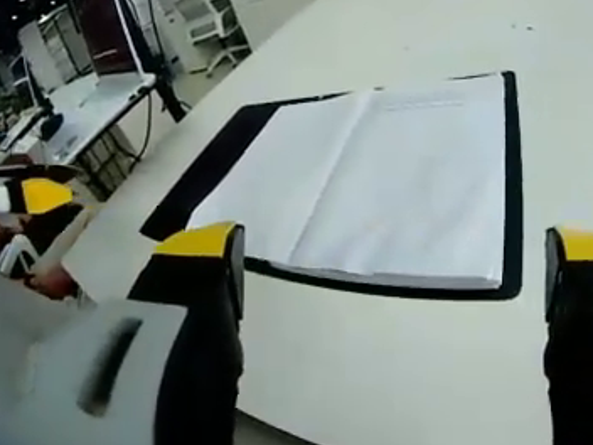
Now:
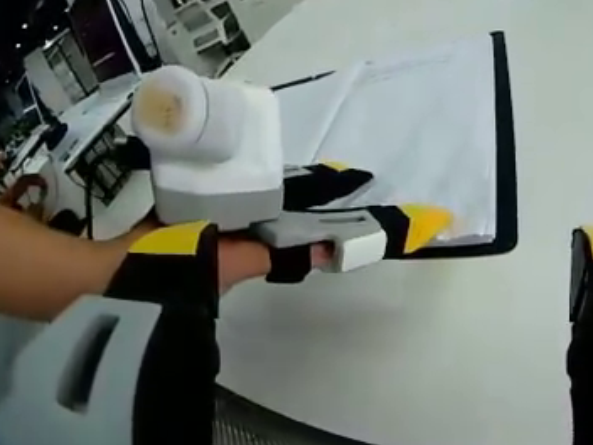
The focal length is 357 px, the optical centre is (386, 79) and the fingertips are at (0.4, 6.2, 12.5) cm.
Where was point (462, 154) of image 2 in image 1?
[472, 198]
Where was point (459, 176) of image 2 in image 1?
[468, 220]
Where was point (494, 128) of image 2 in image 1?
[503, 175]
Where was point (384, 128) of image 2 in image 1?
[395, 164]
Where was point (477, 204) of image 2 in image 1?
[485, 250]
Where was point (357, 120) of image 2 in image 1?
[369, 151]
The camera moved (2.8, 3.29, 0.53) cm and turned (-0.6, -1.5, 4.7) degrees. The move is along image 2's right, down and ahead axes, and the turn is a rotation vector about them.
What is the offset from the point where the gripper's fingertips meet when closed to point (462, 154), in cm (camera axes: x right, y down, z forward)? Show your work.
Match in image 1: (472, 198)
Lens distortion: too large to triangulate
Estimated depth ≈ 28.3 cm
Right of the camera ≈ 6.3 cm
Down from the camera ≈ 6.1 cm
From the fingertips = (right, down, depth) - fingertips = (6.3, 6.1, 28.3) - (0.4, 6.2, 12.5) = (5.9, -0.1, 15.8) cm
Between the fingers? no
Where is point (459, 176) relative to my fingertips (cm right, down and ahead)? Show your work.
Match in image 1: (468, 220)
Lens distortion: too large to triangulate
Estimated depth ≈ 26.3 cm
Right of the camera ≈ 5.6 cm
Down from the camera ≈ 7.4 cm
From the fingertips = (right, down, depth) - fingertips = (5.6, 7.4, 26.3) - (0.4, 6.2, 12.5) = (5.2, 1.2, 13.8) cm
Between the fingers? no
